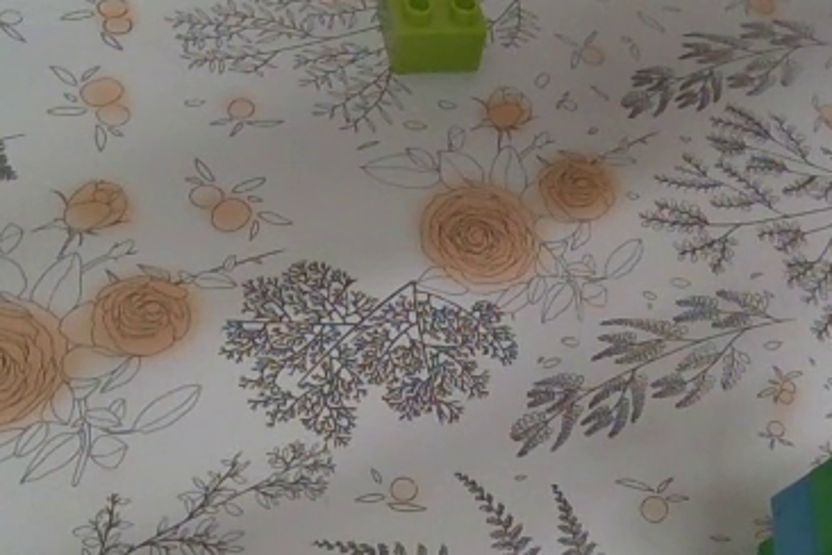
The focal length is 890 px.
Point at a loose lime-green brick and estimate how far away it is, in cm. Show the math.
Pixel: (433, 14)
Edge pixels: (380, 17), (485, 17)
Size in the image = 485 − 380 = 105 px
Real size ≈ 3.6 cm
Distance from the camera = focal length × real size ÷ size in the image = 890 × 3.6 ÷ 105 = 30.5 cm
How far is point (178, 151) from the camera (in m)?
0.278
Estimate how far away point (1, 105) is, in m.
0.271
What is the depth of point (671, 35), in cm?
35.1
